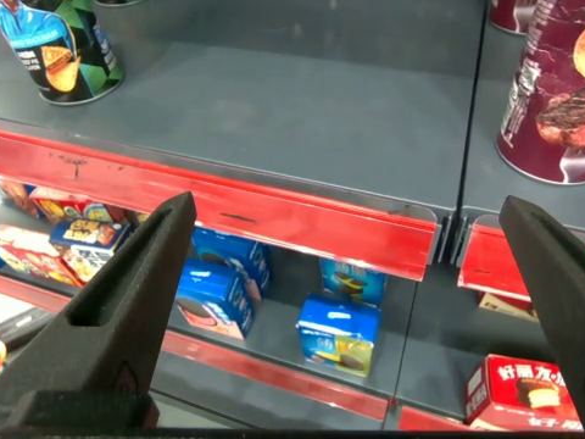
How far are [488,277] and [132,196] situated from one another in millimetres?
258

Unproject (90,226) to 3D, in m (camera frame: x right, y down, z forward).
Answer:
(-0.296, 0.010, 0.609)

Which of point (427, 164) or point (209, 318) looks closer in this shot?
point (427, 164)

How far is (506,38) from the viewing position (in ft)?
1.044

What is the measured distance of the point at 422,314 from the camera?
0.577m

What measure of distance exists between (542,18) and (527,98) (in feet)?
0.134

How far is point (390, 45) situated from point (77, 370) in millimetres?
335

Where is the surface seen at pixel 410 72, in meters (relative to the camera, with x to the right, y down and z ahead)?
(0.092, -0.115, 0.304)

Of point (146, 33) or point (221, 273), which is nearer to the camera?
point (146, 33)

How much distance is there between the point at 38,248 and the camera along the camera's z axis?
0.656m

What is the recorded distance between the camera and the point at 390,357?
54.5cm

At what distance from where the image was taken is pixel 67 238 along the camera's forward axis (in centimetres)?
60.2

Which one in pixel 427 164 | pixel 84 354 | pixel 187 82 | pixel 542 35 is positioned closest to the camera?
pixel 84 354

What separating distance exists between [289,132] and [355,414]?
0.454 m

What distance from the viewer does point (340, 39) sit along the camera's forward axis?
34.6 cm

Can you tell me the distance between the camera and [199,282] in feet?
1.766

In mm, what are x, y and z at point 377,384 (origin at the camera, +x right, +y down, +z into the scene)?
(114, 222, 525)

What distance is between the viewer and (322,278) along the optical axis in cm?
62.9

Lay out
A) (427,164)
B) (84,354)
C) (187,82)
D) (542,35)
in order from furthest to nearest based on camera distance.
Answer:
(187,82)
(427,164)
(542,35)
(84,354)

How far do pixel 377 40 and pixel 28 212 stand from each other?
689 mm

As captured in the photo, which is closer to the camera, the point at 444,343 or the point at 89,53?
the point at 89,53

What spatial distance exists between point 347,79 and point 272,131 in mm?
79

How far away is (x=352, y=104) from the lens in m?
0.289
